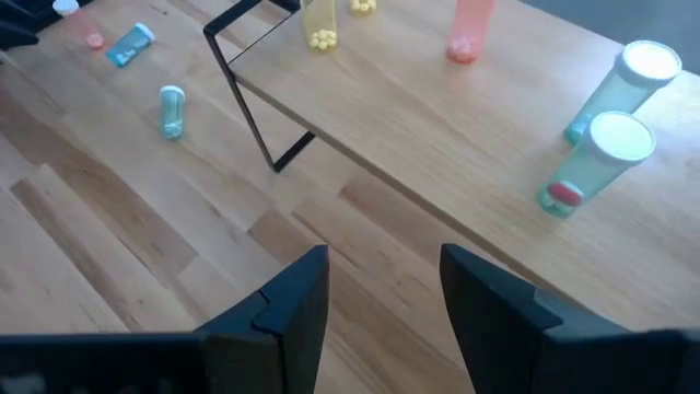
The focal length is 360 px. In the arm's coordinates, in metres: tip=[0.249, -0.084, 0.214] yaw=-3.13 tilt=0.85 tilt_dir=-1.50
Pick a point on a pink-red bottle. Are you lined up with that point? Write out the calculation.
Pink-red bottle: pixel (473, 23)
Spot straight below the gripper: (388, 341)
Gap right in the picture ≈ 0.062 m
Gap up in the picture ≈ 0.175 m
Picture right, in the arm's axes = (cos(yaw), sin(yaw)) = (cos(-3.13), sin(-3.13)) = (-1.000, -0.012)
Picture up, in the arm's axes = (-sin(yaw), cos(yaw)) = (0.012, -1.000)
Move = gap right * picture right + gap up * picture up = 0.062 * (-1.000, -0.012) + 0.175 * (0.012, -1.000) = (-0.060, -0.176) m
Target = tip + move = (0.249, -0.084) + (-0.060, -0.176) = (0.189, -0.260) m
Length of the move = sqrt((-0.060)^2 + (-0.176)^2) = 0.186 m
Lined up (within 0.02 m)? 0.186 >= 0.02, so no
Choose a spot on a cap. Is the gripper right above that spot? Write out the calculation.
Cap: pixel (648, 61)
Spot straight below the gripper: (388, 341)
Gap right in the picture ≈ 0.128 m
Gap up in the picture ≈ 0.103 m
Picture right, in the arm's axes = (cos(yaw), sin(yaw)) = (cos(-3.13), sin(-3.13)) = (-1.000, -0.012)
Picture up, in the arm's axes = (-sin(yaw), cos(yaw)) = (0.012, -1.000)
Move = gap right * picture right + gap up * picture up = 0.128 * (-1.000, -0.012) + 0.103 * (0.012, -1.000) = (-0.127, -0.105) m
Target = tip + move = (0.249, -0.084) + (-0.127, -0.105) = (0.122, -0.189) m
Length of the move = sqrt((-0.127)^2 + (-0.105)^2) = 0.165 m
Lined up (within 0.02 m)? 0.165 >= 0.02, so no
